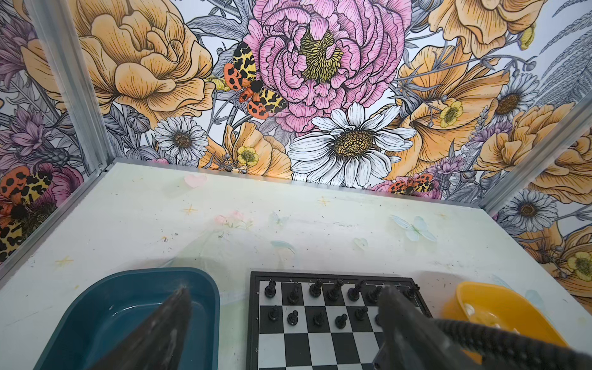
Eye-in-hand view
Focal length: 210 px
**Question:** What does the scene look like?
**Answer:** A white work surface is enclosed by panels printed with large flowers and butterflies. A chessboard with dark pieces sits at the front, between two plastic containers. Blurry dark gripper parts show at the bottom of the view.

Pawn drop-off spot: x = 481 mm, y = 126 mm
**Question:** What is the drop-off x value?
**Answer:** 481 mm

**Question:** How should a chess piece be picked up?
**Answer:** Pinch it gently from above, avoiding its neighbours.

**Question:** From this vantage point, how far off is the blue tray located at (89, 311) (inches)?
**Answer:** Roughly 9.9 inches.

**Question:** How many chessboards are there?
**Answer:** There is one chessboard.

